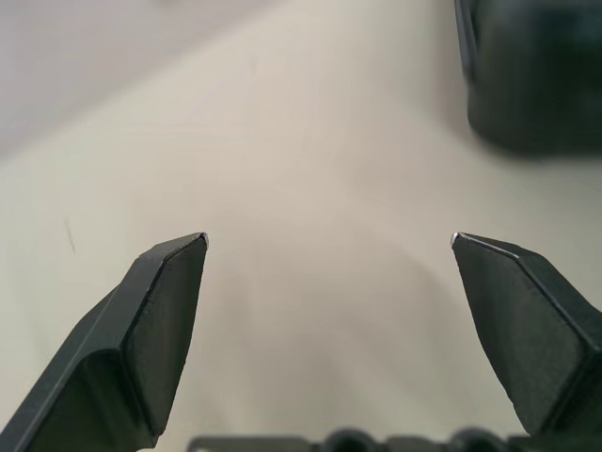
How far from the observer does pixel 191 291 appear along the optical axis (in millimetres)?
89

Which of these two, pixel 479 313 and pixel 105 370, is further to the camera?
pixel 479 313

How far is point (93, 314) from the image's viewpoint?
0.064 meters

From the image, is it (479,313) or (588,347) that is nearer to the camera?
(588,347)

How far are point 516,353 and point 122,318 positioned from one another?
0.075 meters

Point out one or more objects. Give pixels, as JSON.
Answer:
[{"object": "case", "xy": [536, 76]}]

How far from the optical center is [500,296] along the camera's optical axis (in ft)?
0.260

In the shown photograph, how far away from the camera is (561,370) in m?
0.062

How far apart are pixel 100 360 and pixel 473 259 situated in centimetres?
8.3

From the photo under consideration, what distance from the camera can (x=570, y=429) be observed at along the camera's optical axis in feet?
0.203

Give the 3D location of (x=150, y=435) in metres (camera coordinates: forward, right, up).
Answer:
(0.070, -0.028, -0.039)

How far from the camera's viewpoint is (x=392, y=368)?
0.114 m

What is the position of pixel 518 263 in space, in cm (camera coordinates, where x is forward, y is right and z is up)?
(7.4, 4.4, -0.7)

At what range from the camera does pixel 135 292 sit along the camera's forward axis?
0.067m

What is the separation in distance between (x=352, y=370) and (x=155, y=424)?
6.8 centimetres

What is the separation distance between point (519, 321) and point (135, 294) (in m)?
0.073

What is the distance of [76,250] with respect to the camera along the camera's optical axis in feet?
0.583
